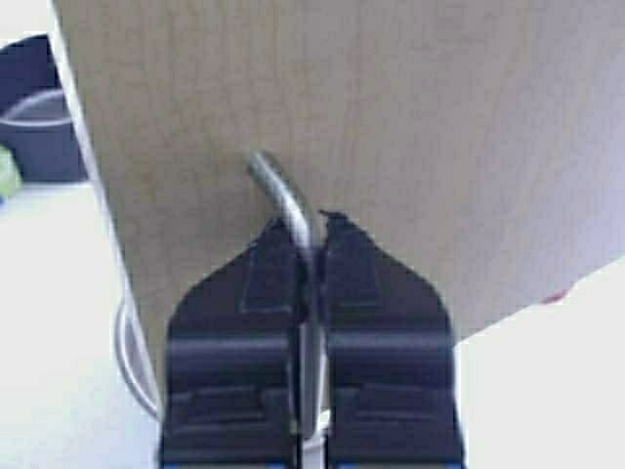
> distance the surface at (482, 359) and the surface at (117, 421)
Approx. 36.2 cm.
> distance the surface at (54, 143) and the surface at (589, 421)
Approx. 67.1 cm.
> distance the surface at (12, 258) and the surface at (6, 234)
Approx. 4.2 cm.
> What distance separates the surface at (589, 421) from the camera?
Approx. 60.8 cm.
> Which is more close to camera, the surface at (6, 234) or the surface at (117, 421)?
The surface at (117, 421).
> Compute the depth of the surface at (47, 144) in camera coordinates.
Approx. 75.2 cm.
